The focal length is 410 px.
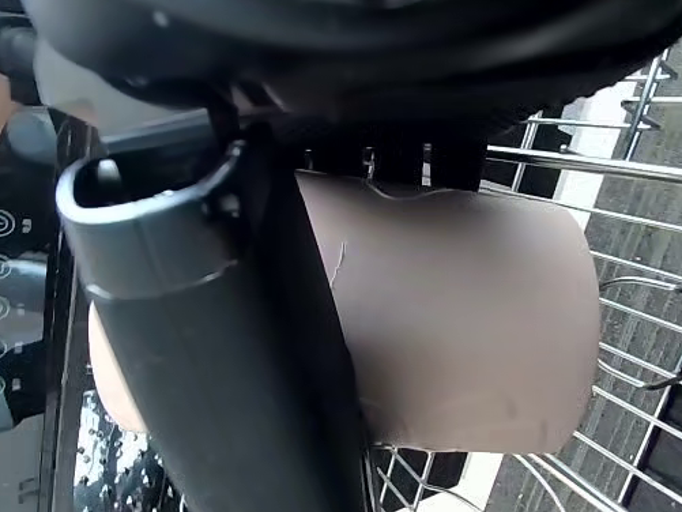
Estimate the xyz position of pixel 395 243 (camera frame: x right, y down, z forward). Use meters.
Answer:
(0.014, -0.003, 0.103)

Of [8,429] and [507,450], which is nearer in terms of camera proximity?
[507,450]

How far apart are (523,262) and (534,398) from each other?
0.123ft

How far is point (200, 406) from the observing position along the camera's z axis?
7.7cm

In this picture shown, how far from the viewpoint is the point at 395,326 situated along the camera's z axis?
4.04 inches

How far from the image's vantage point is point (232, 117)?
64 mm

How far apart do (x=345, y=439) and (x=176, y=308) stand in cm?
4.5

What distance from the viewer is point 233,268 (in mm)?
66

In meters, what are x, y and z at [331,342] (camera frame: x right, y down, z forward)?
(-0.002, 0.018, 0.083)

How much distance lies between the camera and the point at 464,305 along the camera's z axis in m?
0.10

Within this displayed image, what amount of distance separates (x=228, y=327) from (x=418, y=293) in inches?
1.99

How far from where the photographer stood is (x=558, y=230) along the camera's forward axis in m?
0.11

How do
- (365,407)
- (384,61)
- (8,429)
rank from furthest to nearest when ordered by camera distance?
(8,429)
(365,407)
(384,61)

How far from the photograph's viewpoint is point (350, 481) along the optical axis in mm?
88

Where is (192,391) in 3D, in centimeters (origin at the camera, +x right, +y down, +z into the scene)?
(-2.7, 2.4, 7.5)

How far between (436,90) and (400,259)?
5.0cm

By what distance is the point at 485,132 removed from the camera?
0.09 meters

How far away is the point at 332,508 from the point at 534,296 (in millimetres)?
69

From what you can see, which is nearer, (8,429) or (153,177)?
(153,177)

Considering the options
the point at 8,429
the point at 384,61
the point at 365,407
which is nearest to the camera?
the point at 384,61

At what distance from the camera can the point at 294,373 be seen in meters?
0.08

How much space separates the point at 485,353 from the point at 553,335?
0.059ft

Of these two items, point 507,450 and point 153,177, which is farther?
point 507,450
